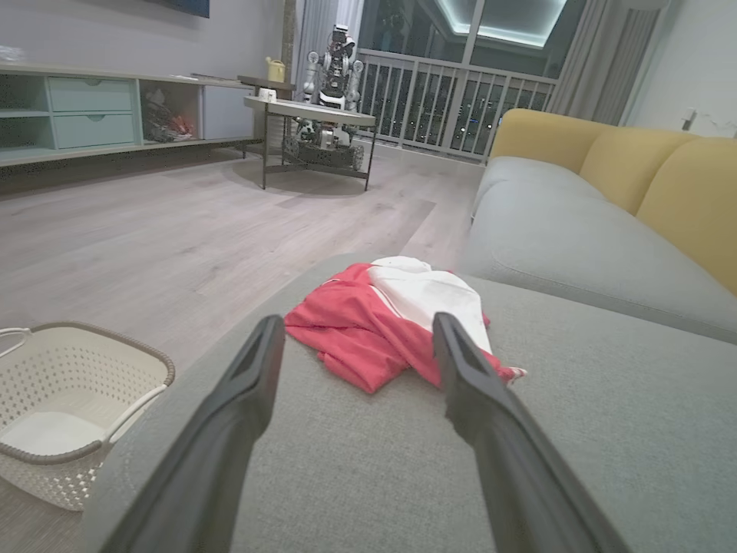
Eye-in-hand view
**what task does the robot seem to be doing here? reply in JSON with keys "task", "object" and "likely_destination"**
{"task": "pick up the garment and put it in the basket", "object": "red and white garment", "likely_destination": "laundry basket on the floor"}

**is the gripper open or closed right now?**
open

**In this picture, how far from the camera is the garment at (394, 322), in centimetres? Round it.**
33 cm.

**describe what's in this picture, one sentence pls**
A gripper reaches toward a red and white garment on a grey sofa seat in a living room, with a beige basket on the floor to the left and a robot by the balcony windows behind a round table.

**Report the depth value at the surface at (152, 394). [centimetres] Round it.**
51 cm.

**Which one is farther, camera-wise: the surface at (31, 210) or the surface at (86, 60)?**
The surface at (86, 60).

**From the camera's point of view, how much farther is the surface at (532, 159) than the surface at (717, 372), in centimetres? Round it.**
237 cm.

